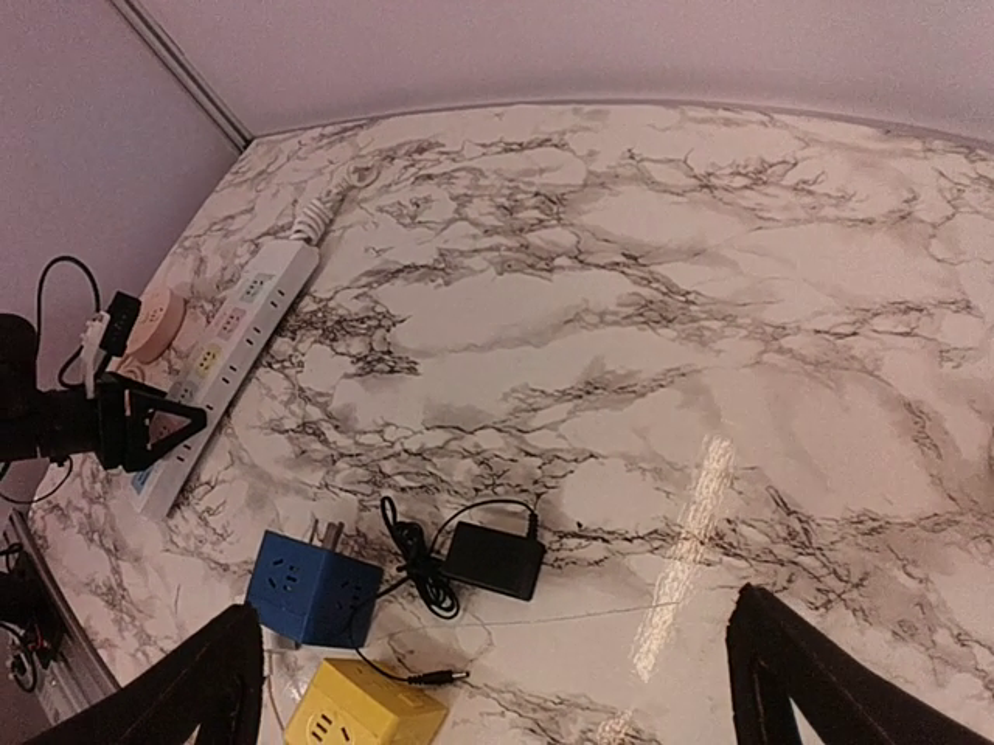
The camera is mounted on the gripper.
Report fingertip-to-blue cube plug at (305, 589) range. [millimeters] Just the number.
224
